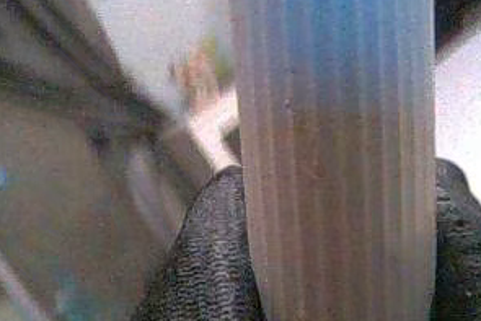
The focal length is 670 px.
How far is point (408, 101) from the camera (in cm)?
6.3
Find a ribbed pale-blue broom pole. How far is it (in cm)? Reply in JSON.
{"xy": [328, 87], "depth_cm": 6.1}
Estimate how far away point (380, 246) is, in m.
0.063
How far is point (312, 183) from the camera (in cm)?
6.2
